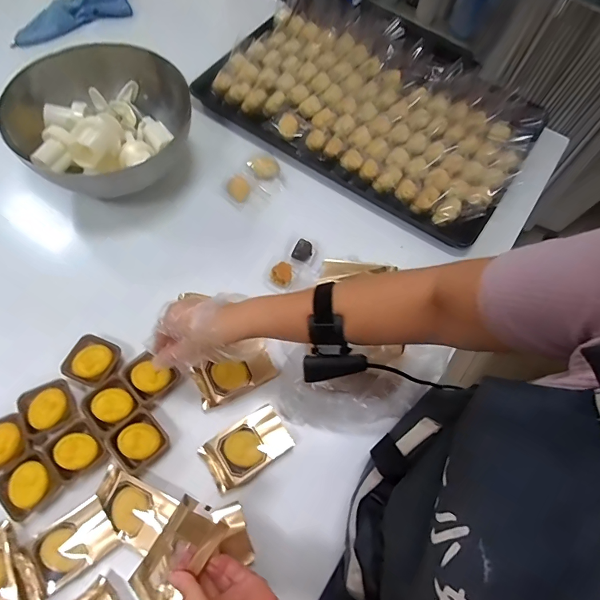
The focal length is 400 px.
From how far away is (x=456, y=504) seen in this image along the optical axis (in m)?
0.265

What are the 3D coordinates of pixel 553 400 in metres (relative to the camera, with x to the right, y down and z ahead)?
(0.150, 0.060, 0.237)

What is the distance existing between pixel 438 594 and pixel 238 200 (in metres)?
0.617

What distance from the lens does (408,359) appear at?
0.538 m

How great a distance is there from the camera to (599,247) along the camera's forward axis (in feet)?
0.889

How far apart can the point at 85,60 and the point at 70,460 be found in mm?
621

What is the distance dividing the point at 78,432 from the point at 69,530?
0.367 feet

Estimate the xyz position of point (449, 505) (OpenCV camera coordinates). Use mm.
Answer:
(102, 141, 269)

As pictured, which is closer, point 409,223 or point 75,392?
point 75,392

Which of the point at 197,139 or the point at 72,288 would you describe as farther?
the point at 72,288

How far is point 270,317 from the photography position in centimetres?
41.9

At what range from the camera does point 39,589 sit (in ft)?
1.407

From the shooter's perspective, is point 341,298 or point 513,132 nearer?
point 341,298

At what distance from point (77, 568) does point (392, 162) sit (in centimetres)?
76.3

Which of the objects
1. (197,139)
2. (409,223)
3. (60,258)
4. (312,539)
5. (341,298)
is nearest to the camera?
(341,298)

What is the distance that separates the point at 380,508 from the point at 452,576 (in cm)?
14.5

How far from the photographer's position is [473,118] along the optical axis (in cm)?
78.9

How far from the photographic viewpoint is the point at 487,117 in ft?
2.611

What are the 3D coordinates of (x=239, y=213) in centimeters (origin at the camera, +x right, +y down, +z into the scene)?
(-10.6, -15.2, 70.6)

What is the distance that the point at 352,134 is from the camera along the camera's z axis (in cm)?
74.6

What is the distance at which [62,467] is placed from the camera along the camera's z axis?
0.475 metres

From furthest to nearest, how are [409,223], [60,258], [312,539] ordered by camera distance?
[60,258] > [409,223] > [312,539]

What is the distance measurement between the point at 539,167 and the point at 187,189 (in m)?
0.758
